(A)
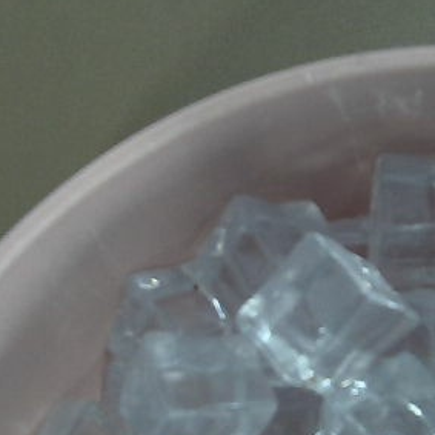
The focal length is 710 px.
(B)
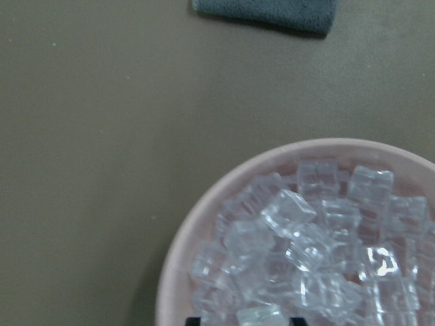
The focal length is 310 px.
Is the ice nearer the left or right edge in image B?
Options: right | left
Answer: right
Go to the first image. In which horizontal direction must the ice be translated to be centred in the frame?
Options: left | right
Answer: left
